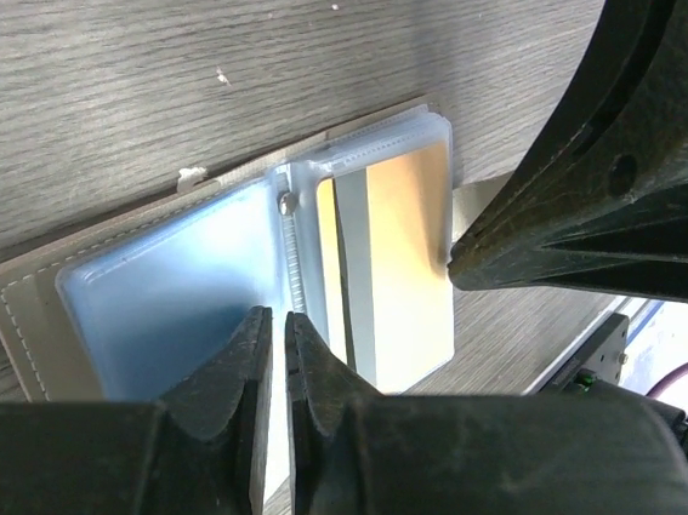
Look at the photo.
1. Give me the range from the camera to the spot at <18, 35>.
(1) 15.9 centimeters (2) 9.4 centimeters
2
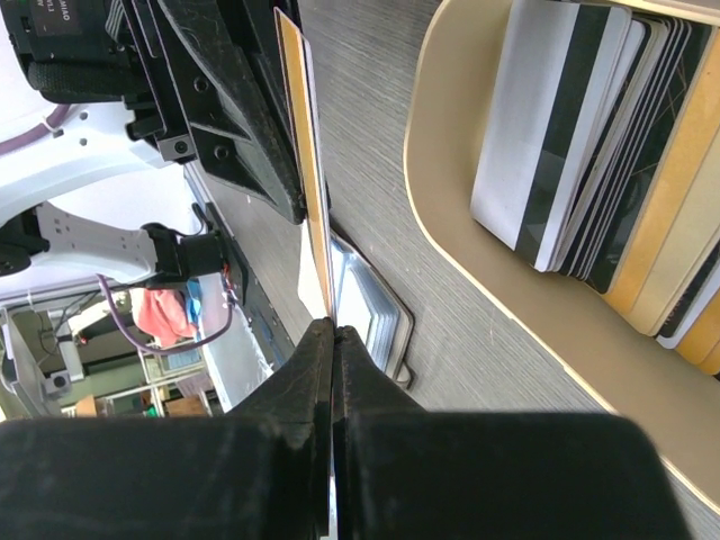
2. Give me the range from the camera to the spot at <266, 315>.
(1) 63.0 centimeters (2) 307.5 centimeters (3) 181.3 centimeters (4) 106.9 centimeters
1
